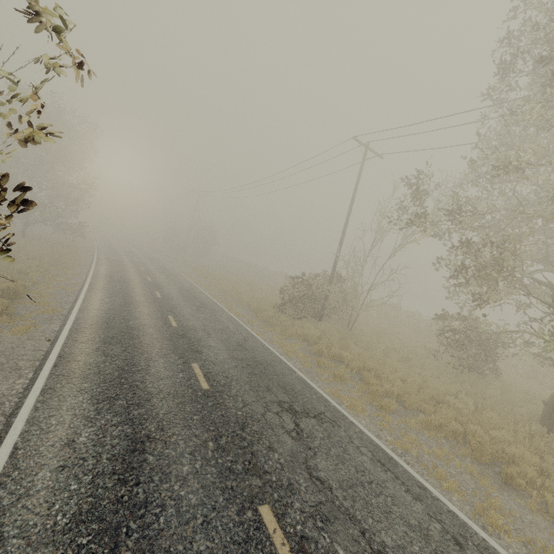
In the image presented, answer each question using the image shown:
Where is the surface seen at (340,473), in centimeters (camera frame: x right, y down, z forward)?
(124, 384, 540)

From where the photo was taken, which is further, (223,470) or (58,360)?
(58,360)

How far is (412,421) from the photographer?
26.7 feet

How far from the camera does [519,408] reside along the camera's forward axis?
10922 millimetres

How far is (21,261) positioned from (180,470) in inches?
826

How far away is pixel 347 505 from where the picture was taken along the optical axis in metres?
4.69

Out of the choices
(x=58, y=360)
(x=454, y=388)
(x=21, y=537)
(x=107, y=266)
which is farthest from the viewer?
(x=107, y=266)

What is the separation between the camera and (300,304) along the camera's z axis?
717 inches

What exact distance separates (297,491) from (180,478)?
1983mm

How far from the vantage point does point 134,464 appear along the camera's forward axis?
4.65 meters

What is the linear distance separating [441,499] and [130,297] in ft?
48.5

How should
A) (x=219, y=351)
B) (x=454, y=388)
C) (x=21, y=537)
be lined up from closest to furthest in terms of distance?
(x=21, y=537) < (x=219, y=351) < (x=454, y=388)

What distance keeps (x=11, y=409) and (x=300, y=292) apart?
50.2 ft

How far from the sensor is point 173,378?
7535 millimetres

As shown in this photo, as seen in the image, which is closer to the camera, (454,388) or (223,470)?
(223,470)

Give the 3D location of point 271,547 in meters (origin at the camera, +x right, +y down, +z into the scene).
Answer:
(-0.08, 3.68, 3.77)

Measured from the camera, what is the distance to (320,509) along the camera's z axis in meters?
4.51

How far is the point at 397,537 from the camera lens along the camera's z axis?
432 cm

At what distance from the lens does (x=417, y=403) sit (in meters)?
9.13

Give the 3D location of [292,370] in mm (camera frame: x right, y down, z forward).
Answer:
(547, 3359, 10000)

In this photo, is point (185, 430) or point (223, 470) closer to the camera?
point (223, 470)

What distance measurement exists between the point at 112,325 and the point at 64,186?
2488cm
